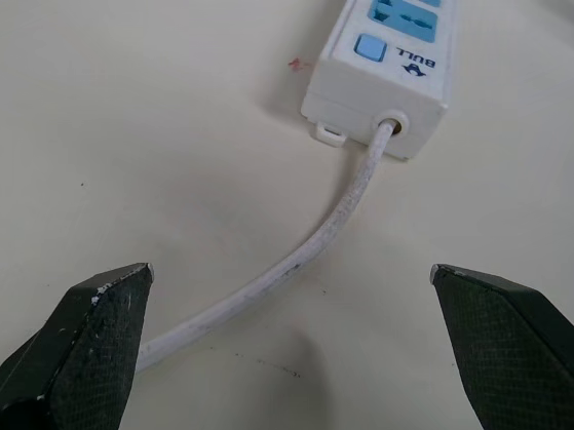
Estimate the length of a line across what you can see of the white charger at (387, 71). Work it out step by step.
Physical size ≈ 5.4 cm
Endpoints: (319, 59), (450, 83)
Apparent size = sqrt((450 - 319)^2 + (83 - 59)^2) = 133 px
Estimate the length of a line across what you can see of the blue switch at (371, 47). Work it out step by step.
Physical size ≈ 1.2 cm
Endpoints: (358, 42), (384, 53)
Apparent size = sqrt((384 - 358)^2 + (53 - 42)^2) = 28 px
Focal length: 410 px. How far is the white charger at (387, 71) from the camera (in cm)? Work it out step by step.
Depth = focal length * physical size / apparent size = 410 * 5.4 / 133 = 16.6 cm
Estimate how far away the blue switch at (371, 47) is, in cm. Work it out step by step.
Depth = focal length * physical size / apparent size = 410 * 1.2 / 28 = 17.6 cm
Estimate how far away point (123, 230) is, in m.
0.134
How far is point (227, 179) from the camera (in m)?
0.155
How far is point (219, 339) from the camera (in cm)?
11.9
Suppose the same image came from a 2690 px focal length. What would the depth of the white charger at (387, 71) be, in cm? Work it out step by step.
Depth = focal length * physical size / apparent size = 2690 * 5.4 / 133 = 109.2 cm
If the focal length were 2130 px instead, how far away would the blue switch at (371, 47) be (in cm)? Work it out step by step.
Depth = focal length * physical size / apparent size = 2130 * 1.2 / 28 = 91.3 cm
